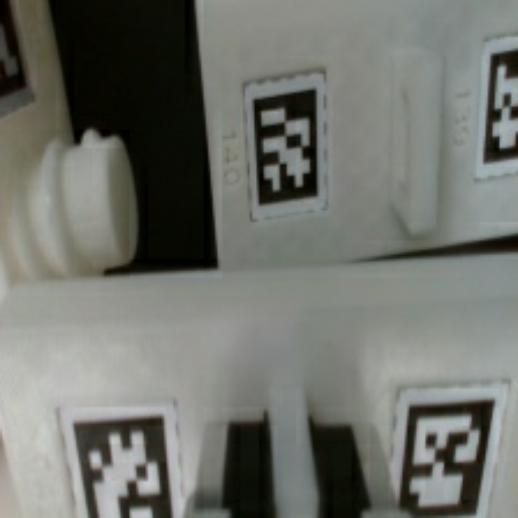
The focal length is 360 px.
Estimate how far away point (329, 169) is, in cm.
11.9
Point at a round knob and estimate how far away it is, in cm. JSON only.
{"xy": [82, 197], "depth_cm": 9.1}
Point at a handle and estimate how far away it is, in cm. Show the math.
Position in the image: (412, 139)
Opposite edges: (391, 141), (440, 141)
Span in pixels = 440 - 391 = 49 px
True span ≈ 1.5 cm
Depth = focal length × true span / span in pixels = 360 × 1.5 / 49 = 11.0 cm
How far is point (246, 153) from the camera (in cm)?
11.7
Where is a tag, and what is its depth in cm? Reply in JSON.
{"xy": [283, 139], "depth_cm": 11.7}
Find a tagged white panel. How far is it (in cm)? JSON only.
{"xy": [116, 371], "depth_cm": 7.5}
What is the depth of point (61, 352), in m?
0.073
